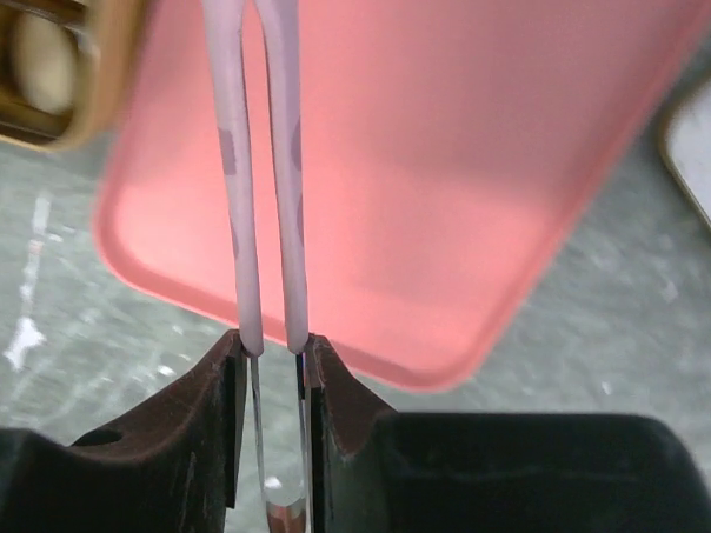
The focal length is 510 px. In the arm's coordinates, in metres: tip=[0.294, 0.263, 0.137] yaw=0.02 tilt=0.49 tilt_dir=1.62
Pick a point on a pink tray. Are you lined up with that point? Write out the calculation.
Pink tray: pixel (478, 100)
Going straight down, the gripper lands at: (293, 226)
Offset right in the image ≈ 0.089 m
Offset up in the image ≈ 0.061 m
Image right, in the arm's axes = (cos(yaw), sin(yaw)) = (cos(0.02), sin(0.02)) = (1.000, 0.020)
Image up, in the arm's axes = (-sin(yaw), cos(yaw)) = (-0.020, 1.000)
Move = offset right · image right + offset up · image up = 0.089 · (1.000, 0.020) + 0.061 · (-0.020, 1.000) = (0.088, 0.063) m
Goal = tip + move = (0.294, 0.263) + (0.088, 0.063) = (0.382, 0.326) m
Length of the move = √(0.088² + 0.063²) = 0.108 m
Lined up (within 0.02 m)? 0.108 ≥ 0.02, so no
